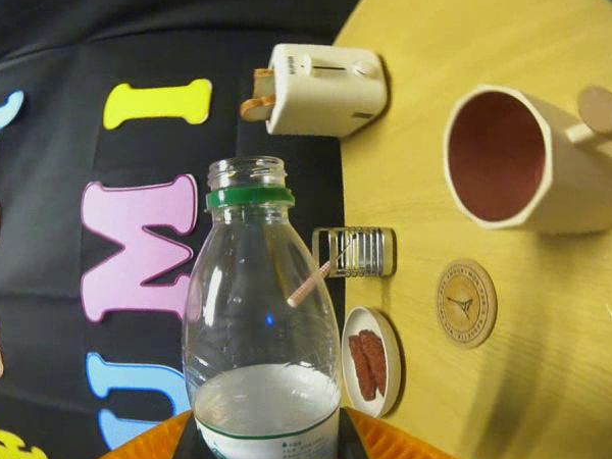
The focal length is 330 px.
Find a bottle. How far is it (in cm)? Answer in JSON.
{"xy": [258, 339], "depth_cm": 10.3}
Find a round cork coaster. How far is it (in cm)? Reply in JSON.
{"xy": [466, 291], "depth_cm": 29.1}
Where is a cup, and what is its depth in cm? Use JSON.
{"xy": [512, 181], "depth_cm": 15.9}
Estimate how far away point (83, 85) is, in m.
0.664
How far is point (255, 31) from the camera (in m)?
0.696
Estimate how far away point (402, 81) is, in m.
0.389
